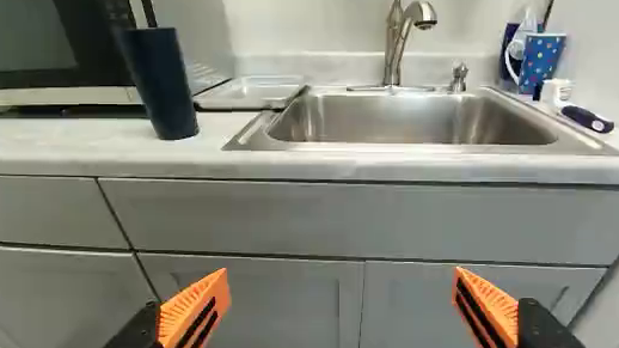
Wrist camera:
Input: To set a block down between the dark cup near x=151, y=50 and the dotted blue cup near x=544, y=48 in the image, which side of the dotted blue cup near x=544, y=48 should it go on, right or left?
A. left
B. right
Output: A. left
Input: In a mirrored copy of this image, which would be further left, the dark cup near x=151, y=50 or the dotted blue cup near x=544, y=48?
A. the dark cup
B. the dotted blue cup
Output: B. the dotted blue cup
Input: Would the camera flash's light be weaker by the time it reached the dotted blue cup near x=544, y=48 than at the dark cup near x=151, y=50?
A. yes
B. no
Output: A. yes
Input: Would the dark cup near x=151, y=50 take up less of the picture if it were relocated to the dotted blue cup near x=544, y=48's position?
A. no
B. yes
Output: B. yes
